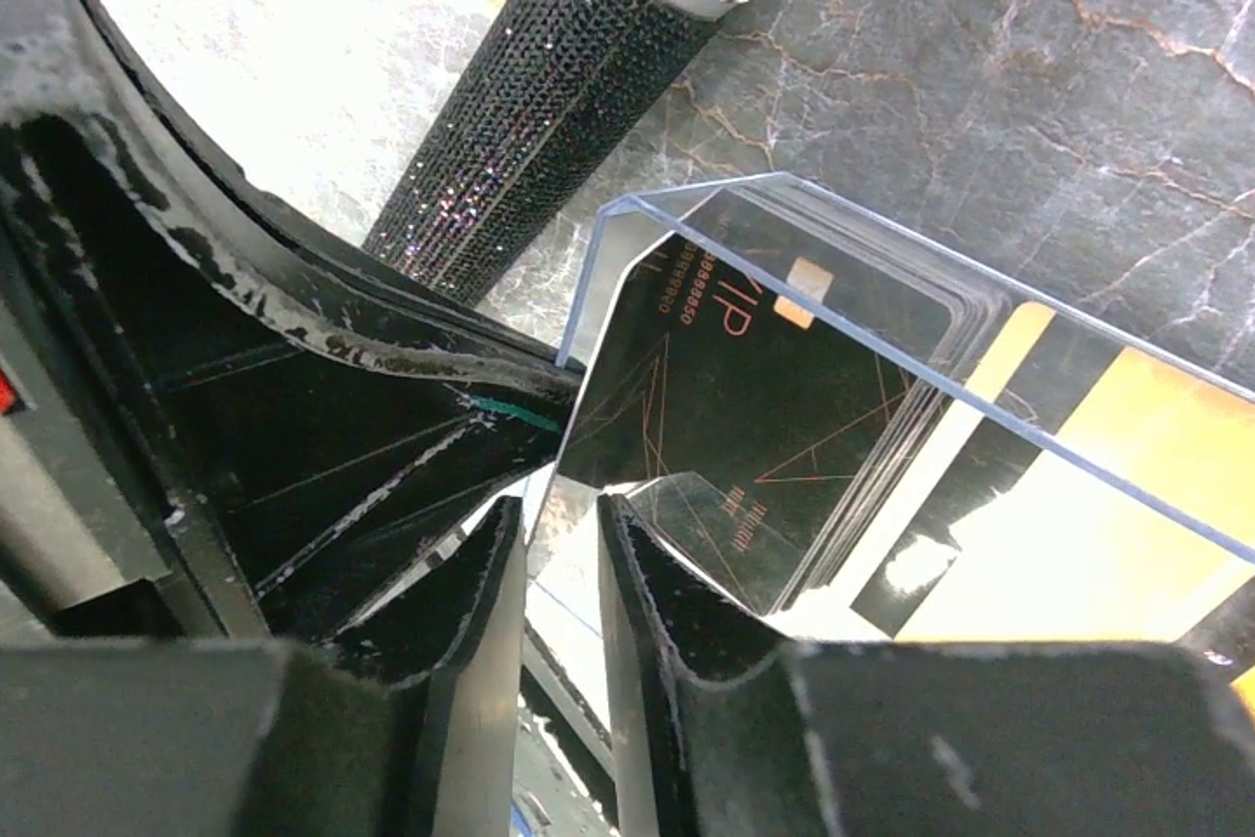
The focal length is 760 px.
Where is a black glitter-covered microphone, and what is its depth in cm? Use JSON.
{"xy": [581, 60], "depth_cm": 15.1}
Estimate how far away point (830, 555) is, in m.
0.190
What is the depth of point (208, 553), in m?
0.095
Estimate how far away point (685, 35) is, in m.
0.148
